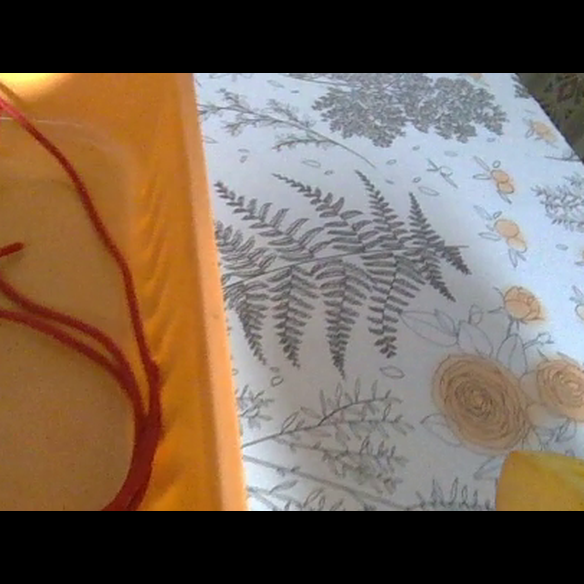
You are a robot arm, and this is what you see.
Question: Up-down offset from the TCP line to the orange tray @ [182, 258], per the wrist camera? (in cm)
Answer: up 0.8 cm

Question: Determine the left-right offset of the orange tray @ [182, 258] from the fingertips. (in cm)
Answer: left 0.9 cm

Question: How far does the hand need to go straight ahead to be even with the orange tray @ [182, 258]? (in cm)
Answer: 7.5 cm

